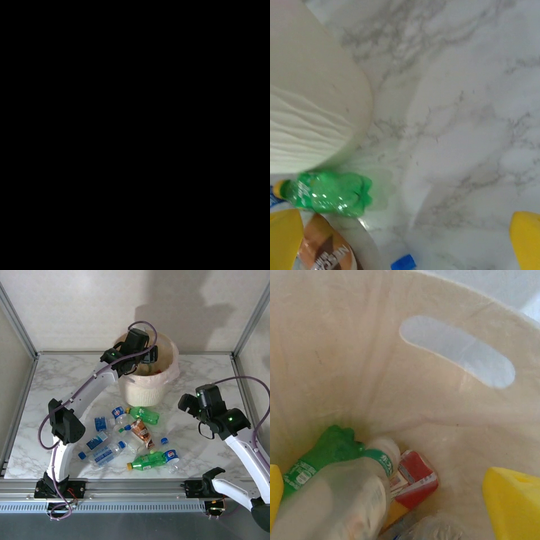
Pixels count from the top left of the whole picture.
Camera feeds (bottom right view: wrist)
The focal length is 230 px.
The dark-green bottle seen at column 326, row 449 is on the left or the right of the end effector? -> left
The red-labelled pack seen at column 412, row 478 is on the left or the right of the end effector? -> right
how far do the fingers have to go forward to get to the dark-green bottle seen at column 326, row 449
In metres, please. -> 0.121 m
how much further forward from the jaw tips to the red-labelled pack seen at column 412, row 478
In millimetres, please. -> 114 mm
